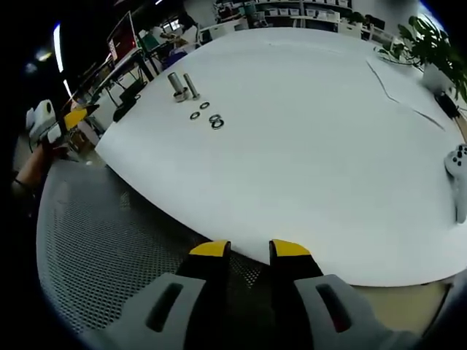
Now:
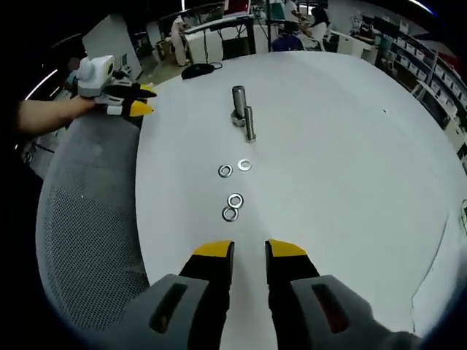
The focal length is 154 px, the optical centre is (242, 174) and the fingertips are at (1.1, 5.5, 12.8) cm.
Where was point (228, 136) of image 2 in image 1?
[180, 111]
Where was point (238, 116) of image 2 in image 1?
[180, 92]
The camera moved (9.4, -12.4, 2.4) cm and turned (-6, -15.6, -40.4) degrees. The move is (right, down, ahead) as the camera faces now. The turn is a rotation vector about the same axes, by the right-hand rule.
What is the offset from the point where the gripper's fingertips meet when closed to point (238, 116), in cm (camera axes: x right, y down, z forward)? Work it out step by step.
Same point in image 1: (180, 92)
Lens distortion: noticeable, but triangulation still works here
With the camera's turn undone = (180, 92) rotated by (6, 15.6, 40.4) degrees = (294, 65)
Parallax in x = 294 - 238 = 56 px
Pixels from centre = 294 - 242 = 52 px
Depth = (focal length × move right - pixels from centre × move ahead) / parallax = (154 × 9.4 - 52 × 2.4) / 56 = (1447.6 - 124.8) / 56 = 1322.8 / 56 = 23.6 cm
Right of the camera ≈ -0.5 cm
Down from the camera ≈ -9.3 cm
Offset = (right, down, depth) - fingertips = (-0.5, -9.3, 23.6) - (1.1, 5.5, 12.8) = (-1.6, -14.8, 10.8) cm
Would closing now pinch that exact spot? no
